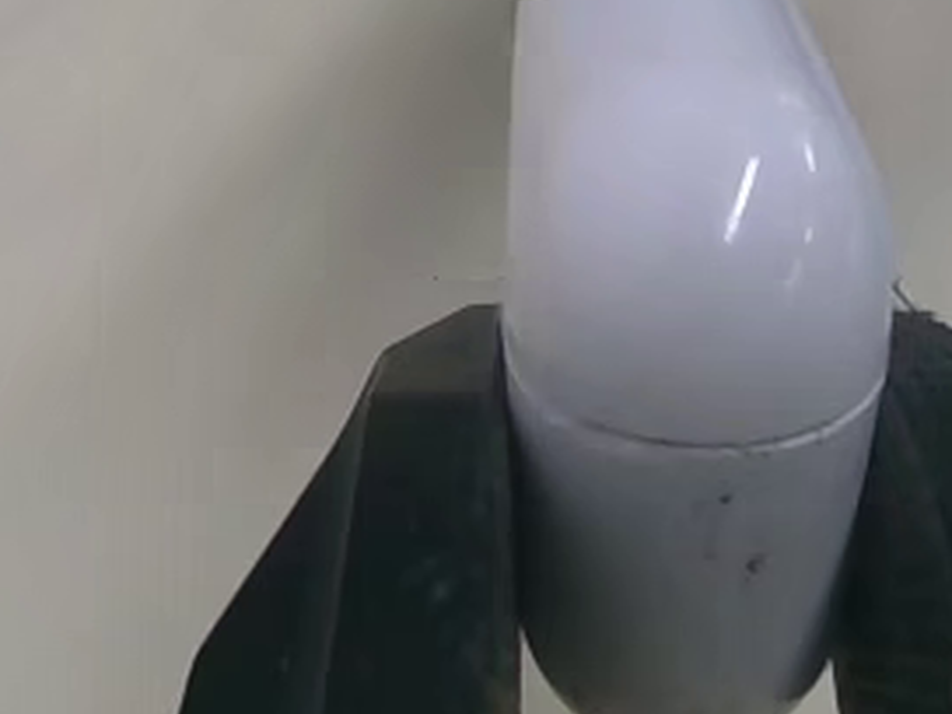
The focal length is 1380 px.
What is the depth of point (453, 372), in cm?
7.7
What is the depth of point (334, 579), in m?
0.064
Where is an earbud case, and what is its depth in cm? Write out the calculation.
Pixel: (691, 264)
Opposite edges: (501, 321), (889, 339)
Span in pixels = sqrt((889 - 501)^2 + (339 - 321)^2) = 388 px
True span: about 2.0 cm
Depth = focal length * true span / span in pixels = 1380 * 2.0 / 388 = 7.1 cm
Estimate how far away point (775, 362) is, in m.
0.067
